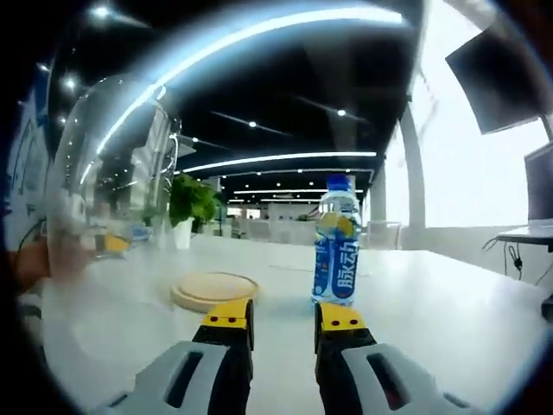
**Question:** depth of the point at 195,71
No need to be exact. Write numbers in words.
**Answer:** One hundred seventy-seven centimetres

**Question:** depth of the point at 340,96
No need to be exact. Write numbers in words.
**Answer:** Two hundred thirty-nine centimetres

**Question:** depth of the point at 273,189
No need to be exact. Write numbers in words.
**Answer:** Four hundred eighty-eight centimetres

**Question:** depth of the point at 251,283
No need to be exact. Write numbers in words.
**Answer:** Thirty-one centimetres

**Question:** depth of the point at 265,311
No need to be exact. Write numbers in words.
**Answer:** Twenty-three centimetres

